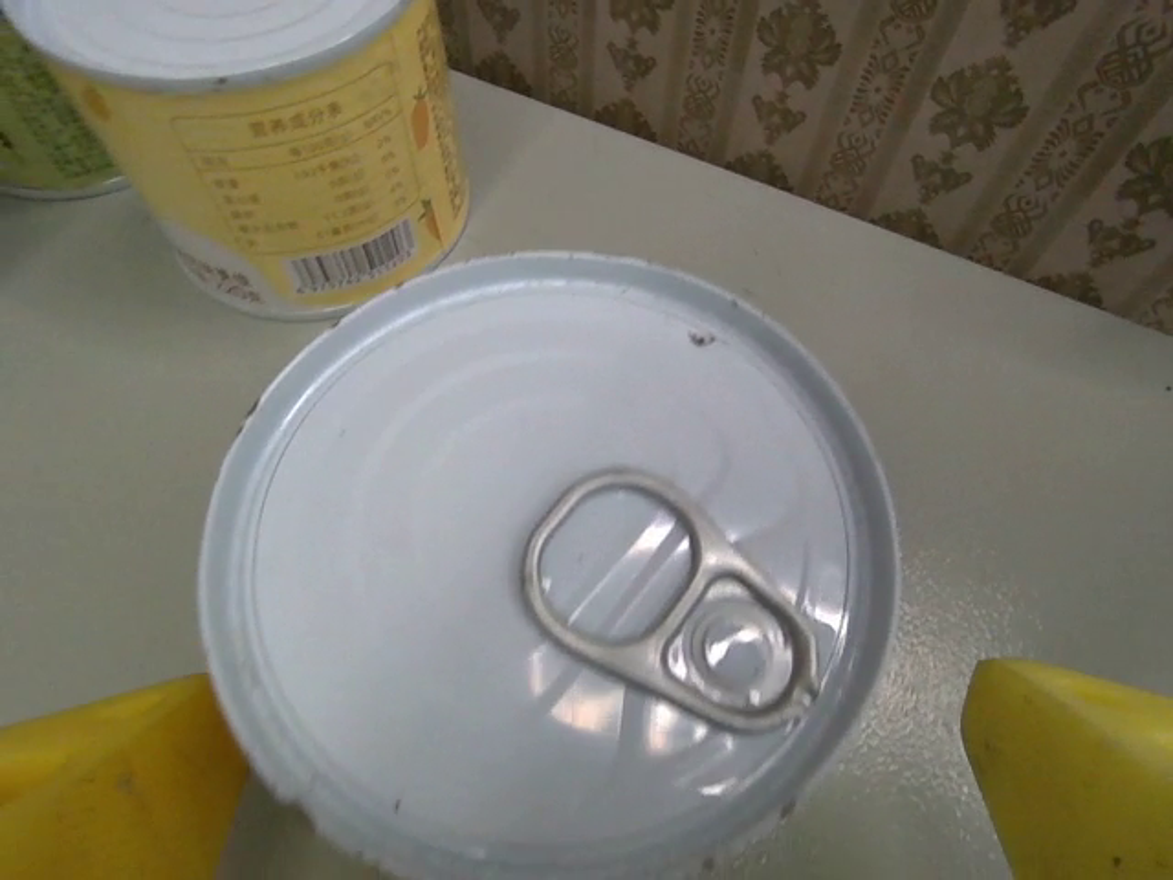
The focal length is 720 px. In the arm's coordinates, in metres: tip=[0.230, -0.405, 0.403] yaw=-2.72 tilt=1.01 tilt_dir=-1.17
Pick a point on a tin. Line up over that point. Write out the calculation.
Tin: at (636, 550)
Spot straight below the gripper: (606, 702)
Offset right in the picture ≈ 0.004 m
Offset up in the picture ≈ 0.018 m
Picture right, in the arm's axes = (cos(yaw), sin(yaw)) = (cos(-2.72), sin(-2.72)) = (-0.912, -0.409)
Picture up, in the arm's axes = (-sin(yaw), cos(yaw)) = (0.409, -0.912)
Move = offset right × picture right + offset up × picture up = 0.004 × (-0.912, -0.409) + 0.018 × (0.409, -0.912) = (0.004, -0.018) m
Target = tip + move = (0.230, -0.405) + (0.004, -0.018) = (0.234, -0.423) m
Distance to move = √(0.004² + (-0.018)²) = 0.018 m
Lined up already (within 0.02 m)? 0.018 < 0.02, so yes
